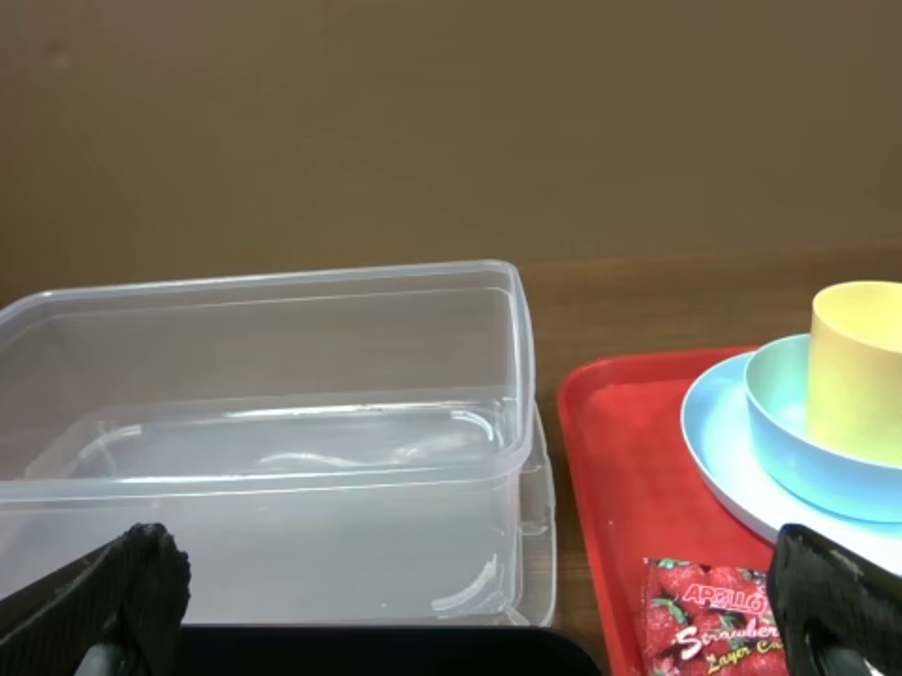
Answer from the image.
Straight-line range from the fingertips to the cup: 263 millimetres.
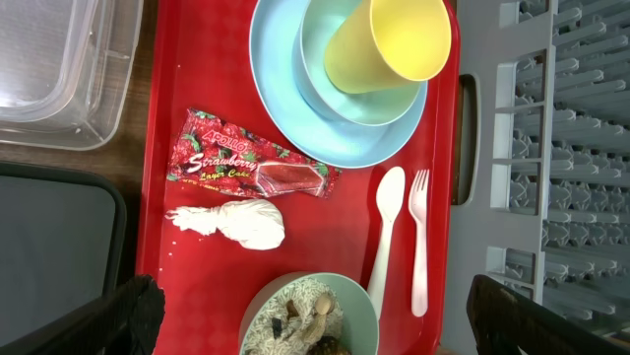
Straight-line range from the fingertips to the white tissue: 151 millimetres.
